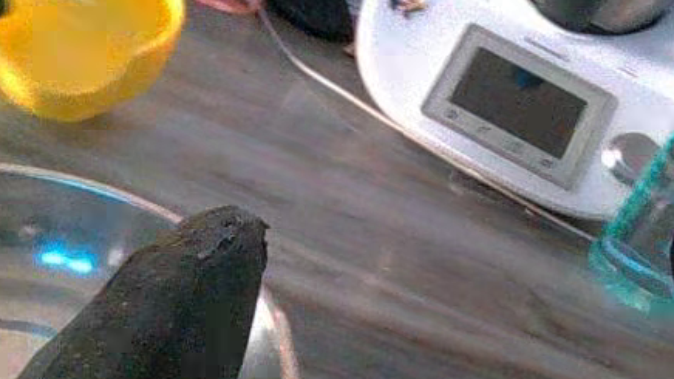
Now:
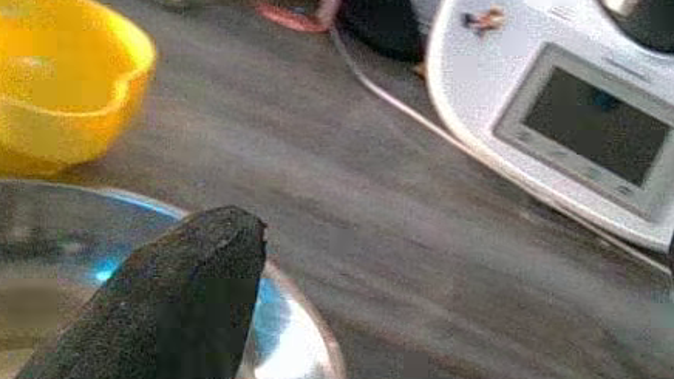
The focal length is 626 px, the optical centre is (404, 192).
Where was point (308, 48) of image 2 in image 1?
[236, 29]
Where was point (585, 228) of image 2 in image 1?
[510, 199]
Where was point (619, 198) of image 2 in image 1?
[541, 170]
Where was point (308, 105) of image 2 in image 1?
[240, 87]
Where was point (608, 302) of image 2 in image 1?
[532, 266]
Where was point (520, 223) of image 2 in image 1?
[450, 196]
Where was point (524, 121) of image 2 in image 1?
[451, 99]
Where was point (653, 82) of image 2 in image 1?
[570, 61]
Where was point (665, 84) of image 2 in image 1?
[581, 62]
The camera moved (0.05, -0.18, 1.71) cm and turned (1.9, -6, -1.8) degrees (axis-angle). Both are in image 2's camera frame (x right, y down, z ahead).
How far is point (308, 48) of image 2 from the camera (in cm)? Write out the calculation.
Match in image 1: (236, 29)
Lens distortion: small
With the camera's turn undone = (236, 29) rotated by (-1.9, 6, 1.8) degrees = (310, 50)
Disparity in x = 310 - 308 = 2 px, too small to triangulate
Estimated depth ~ 52.2 cm
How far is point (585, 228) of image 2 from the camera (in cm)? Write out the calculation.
Match in image 1: (510, 199)
Lens distortion: small
With the camera's turn undone = (510, 199) rotated by (-1.9, 6, 1.8) degrees = (578, 225)
Disparity in x = 578 - 585 = -7 px, too small to triangulate
Estimated depth ~ 43.3 cm
